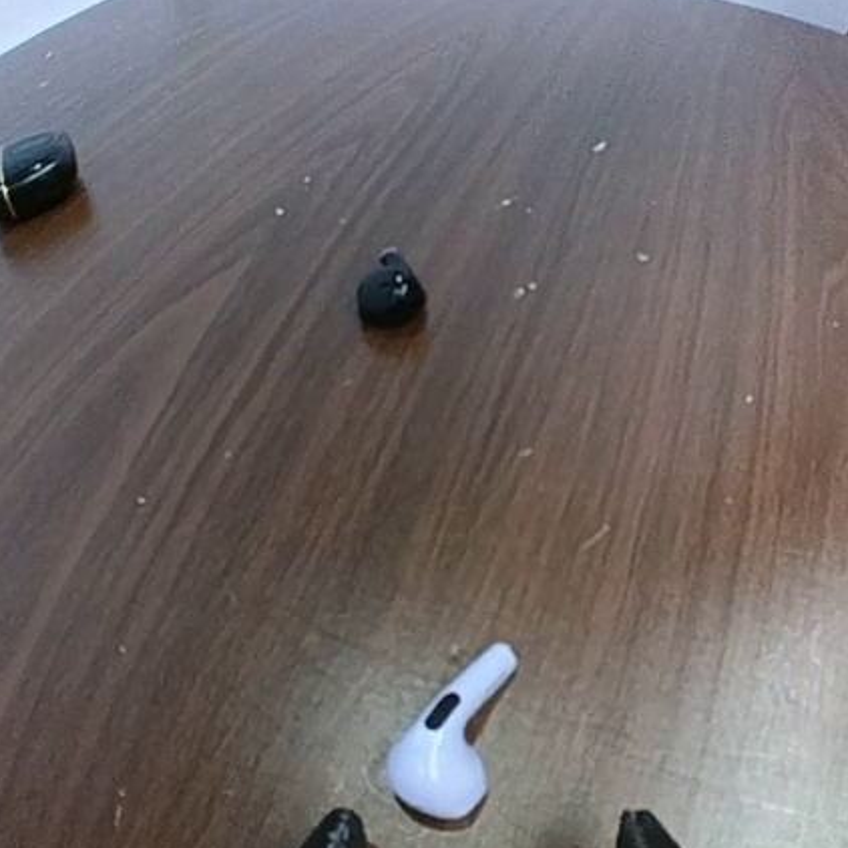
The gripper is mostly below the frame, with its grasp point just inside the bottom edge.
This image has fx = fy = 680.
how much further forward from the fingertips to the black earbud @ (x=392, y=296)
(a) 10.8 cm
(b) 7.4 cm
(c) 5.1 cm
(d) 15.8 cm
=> a
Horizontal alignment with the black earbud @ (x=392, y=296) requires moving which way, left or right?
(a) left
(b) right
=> a
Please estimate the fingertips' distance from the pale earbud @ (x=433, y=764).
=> 1.7 cm
